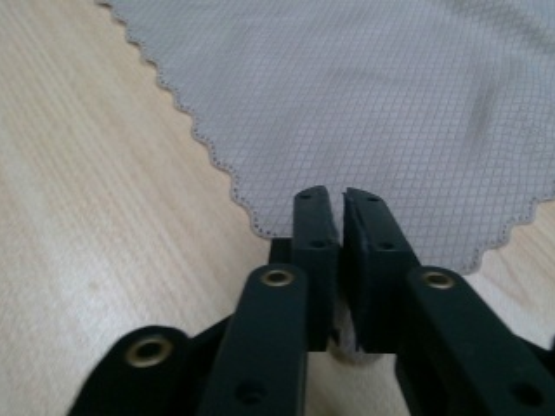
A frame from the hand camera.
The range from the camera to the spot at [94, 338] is 103 millimeters.
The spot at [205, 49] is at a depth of 152 millimeters.
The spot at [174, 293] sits 108 millimeters from the camera.
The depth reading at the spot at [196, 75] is 145 millimeters.
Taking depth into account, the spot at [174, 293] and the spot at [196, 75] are 83 millimeters apart.
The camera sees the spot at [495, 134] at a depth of 131 millimeters.
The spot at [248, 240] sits 115 millimeters from the camera.
